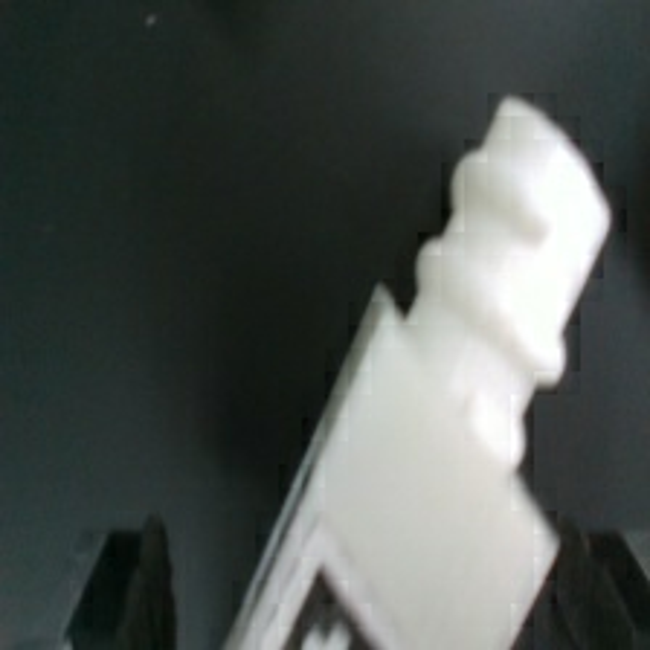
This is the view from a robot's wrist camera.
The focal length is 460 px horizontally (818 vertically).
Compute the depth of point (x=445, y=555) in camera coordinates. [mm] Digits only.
64
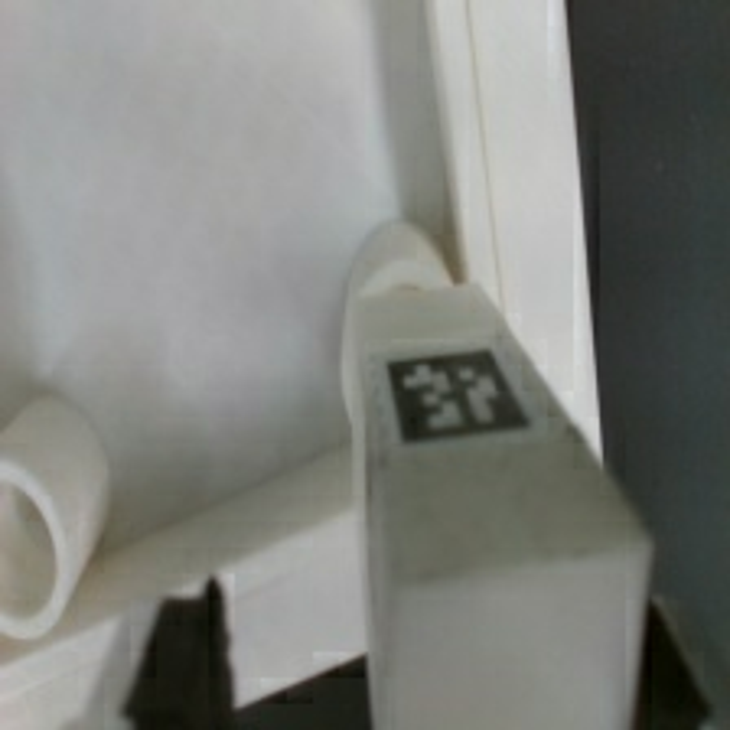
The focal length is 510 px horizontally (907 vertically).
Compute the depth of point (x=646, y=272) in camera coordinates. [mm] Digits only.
158
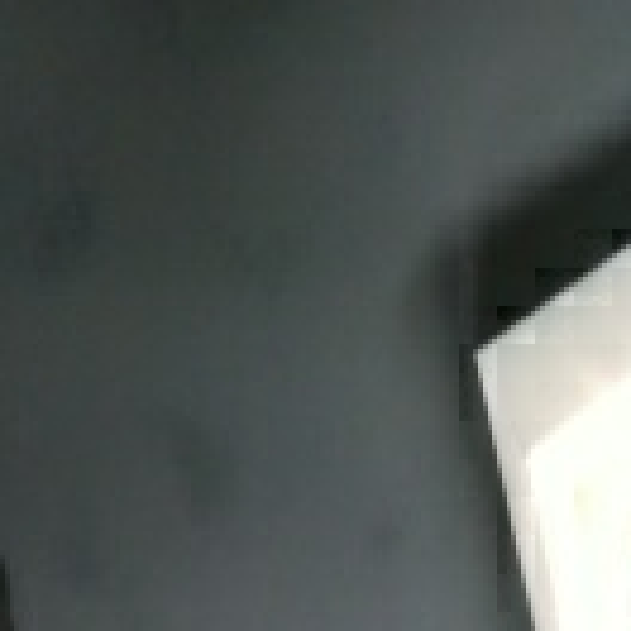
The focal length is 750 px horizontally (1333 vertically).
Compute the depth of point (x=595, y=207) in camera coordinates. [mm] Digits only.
169
